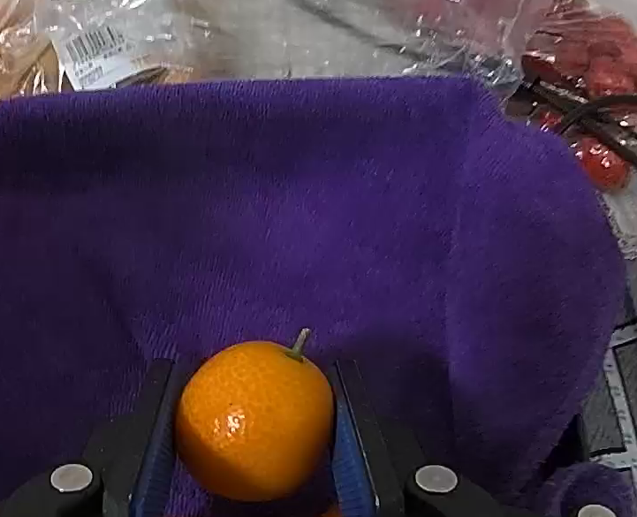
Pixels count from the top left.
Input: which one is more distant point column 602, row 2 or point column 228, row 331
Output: point column 602, row 2
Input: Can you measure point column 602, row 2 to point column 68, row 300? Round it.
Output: 11 inches
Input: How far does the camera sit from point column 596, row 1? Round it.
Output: 9 inches
